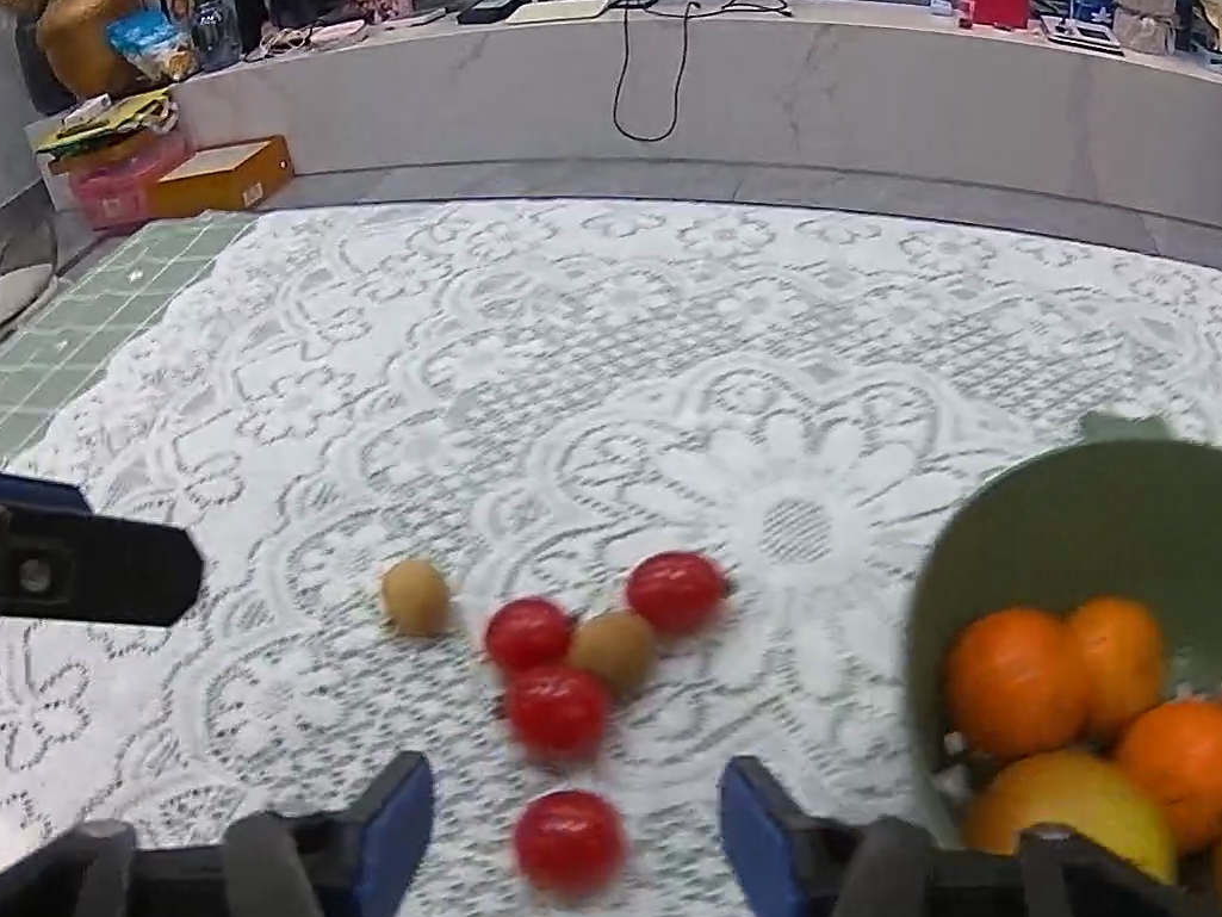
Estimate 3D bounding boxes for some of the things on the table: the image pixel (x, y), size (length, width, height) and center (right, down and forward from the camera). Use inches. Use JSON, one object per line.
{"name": "red tomato", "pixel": [568, 843], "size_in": [1.2, 1.0, 0.9], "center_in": [-0.4, 4.4, 9.3]}
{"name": "red tomato", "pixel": [553, 711], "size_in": [1.2, 0.9, 1.0], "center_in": [-0.7, 3.3, 10.6]}
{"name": "small brown fruit", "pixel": [619, 648], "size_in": [0.9, 0.9, 0.9], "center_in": [0.1, 2.6, 11.4]}
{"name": "red tomato", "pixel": [523, 633], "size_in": [1.1, 0.8, 0.9], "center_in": [-1.0, 2.5, 11.6]}
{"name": "red tomato", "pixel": [676, 593], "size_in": [1.1, 1.0, 1.0], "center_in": [0.9, 2.0, 11.9]}
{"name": "small brown fruit", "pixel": [415, 595], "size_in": [0.9, 0.8, 0.9], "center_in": [-2.7, 2.1, 12.5]}

